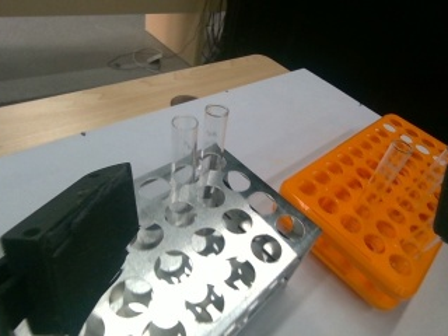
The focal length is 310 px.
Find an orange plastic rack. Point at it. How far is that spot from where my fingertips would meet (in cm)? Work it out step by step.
Where the fingertips would meet: at (280, 173), depth ~ 11.2 cm
Orange plastic rack: at (375, 237), depth ~ 23.6 cm
Ahead = object depth - fingertip depth = 23.6 - 11.2 = 12.4 cm
Right of the fingertips ~ 8.6 cm
Down from the fingertips ~ 5.2 cm
Straight-line distance = sqrt(ahead**2 + right**2 + down**2) = sqrt(12.4**2 + 8.6**2 + 5.2**2) = 16.0 cm
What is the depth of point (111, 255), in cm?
7.4
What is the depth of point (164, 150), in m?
0.314
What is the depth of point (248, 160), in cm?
33.8
